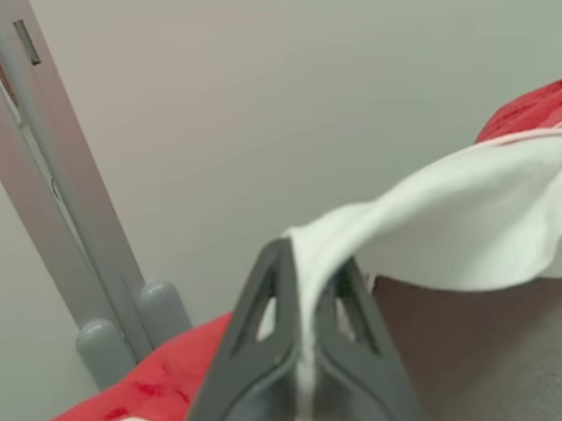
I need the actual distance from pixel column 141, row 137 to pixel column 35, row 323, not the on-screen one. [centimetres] 19.0 centimetres
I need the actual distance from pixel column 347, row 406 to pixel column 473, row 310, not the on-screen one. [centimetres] 21.7 centimetres
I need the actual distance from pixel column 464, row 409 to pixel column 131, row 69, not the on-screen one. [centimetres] 42.8 centimetres
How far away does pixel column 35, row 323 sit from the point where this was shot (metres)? 0.555 metres
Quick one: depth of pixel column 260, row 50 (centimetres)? 63.1 centimetres
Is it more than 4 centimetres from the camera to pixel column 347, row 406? Yes
